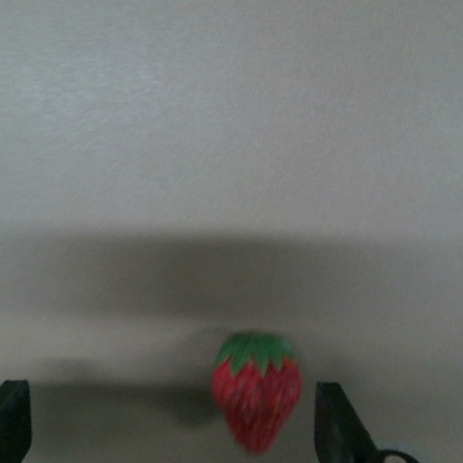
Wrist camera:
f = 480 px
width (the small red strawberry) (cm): 3.1
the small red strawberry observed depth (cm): 16.7
